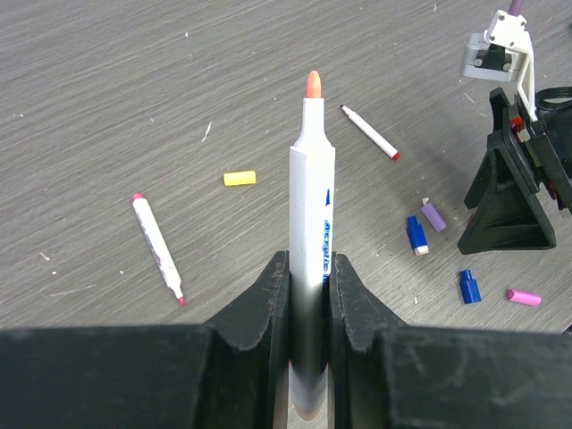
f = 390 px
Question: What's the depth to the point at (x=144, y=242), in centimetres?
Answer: 36.4

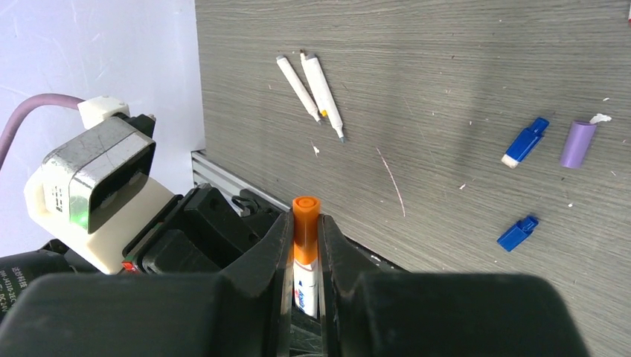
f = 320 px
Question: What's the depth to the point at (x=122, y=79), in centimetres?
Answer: 56.8

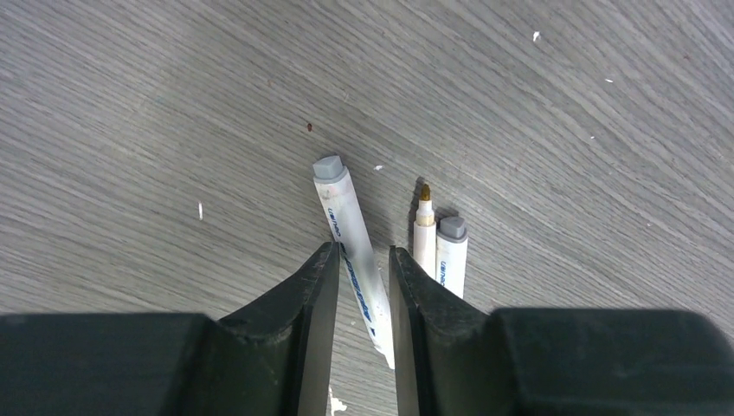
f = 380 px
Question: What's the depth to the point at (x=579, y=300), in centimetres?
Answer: 18.5

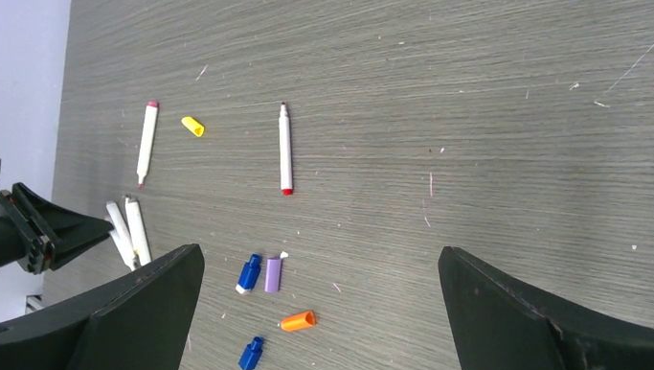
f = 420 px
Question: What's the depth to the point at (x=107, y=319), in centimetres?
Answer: 8.4

